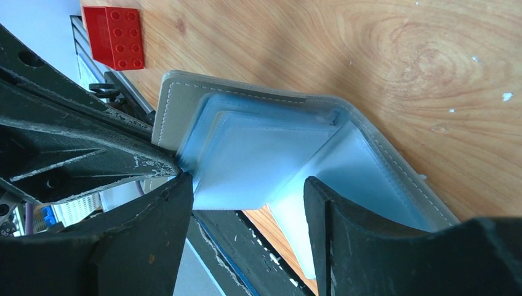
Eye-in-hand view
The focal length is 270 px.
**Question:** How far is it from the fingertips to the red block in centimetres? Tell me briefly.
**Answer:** The red block lies roughly 23.9 cm from the fingertips.

